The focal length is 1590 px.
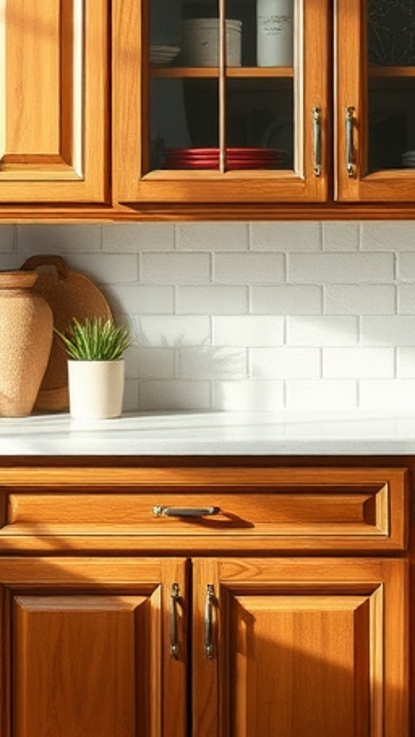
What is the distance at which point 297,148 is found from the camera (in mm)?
3624

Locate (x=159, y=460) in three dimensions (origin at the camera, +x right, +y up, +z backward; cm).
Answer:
(-10, -20, -343)

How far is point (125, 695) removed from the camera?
3.47m

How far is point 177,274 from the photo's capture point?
4.04 m

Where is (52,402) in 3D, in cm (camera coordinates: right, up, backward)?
(-38, -8, -395)

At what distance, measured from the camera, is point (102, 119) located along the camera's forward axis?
363 cm

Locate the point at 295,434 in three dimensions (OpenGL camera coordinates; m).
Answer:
(0.19, -0.14, -3.52)

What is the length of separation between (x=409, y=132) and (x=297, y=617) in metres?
1.12

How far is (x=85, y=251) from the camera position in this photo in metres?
4.03

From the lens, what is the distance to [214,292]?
4.04 meters

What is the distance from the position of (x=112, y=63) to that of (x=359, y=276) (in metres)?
0.86

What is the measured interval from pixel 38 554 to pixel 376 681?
0.77 metres

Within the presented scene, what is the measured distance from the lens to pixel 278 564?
3451 millimetres

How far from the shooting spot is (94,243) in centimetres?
403

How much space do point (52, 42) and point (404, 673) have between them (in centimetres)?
161

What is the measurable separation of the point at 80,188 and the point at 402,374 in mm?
972

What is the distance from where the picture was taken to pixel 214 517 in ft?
11.3

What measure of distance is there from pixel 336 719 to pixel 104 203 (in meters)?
1.26
